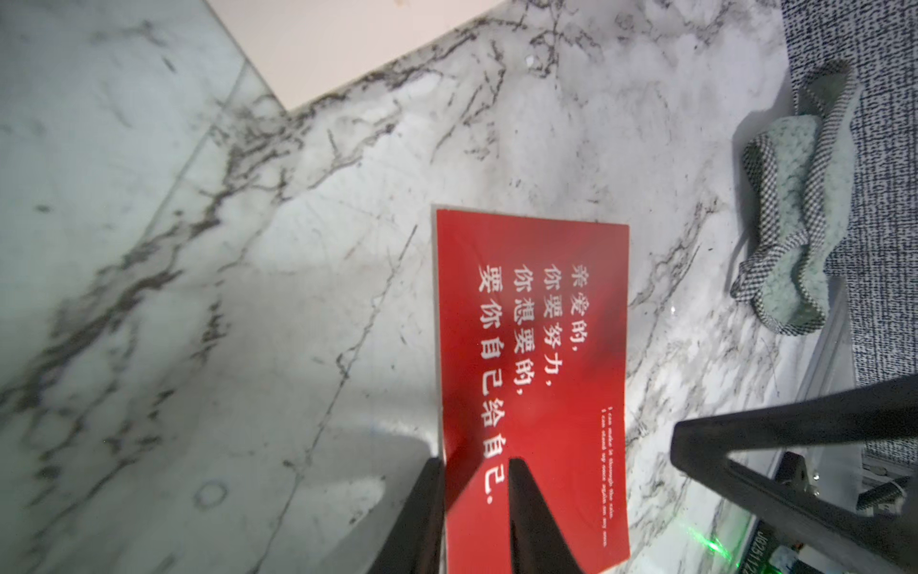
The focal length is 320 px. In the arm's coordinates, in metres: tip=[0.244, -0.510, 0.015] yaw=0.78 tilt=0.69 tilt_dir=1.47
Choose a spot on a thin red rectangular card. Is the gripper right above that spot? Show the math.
Thin red rectangular card: pixel (530, 278)
Spot straight below the gripper: (469, 474)
Offset right in the picture: about 0.021 m
Offset up in the picture: about 0.054 m
Picture right, in the arm's axes = (cos(yaw), sin(yaw)) = (cos(0.78), sin(0.78)) = (0.711, 0.703)
Picture up, in the arm's axes = (-sin(yaw), cos(yaw)) = (-0.703, 0.711)
Move = offset right * picture right + offset up * picture up = 0.021 * (0.711, 0.703) + 0.054 * (-0.703, 0.711) = (-0.023, 0.053) m
New position = tip + move = (0.244, -0.510) + (-0.023, 0.053) = (0.221, -0.457) m
Length of the move = sqrt((-0.023)^2 + 0.053^2) = 0.058 m
Lined up (within 0.02 m)? 0.058 >= 0.02, so no
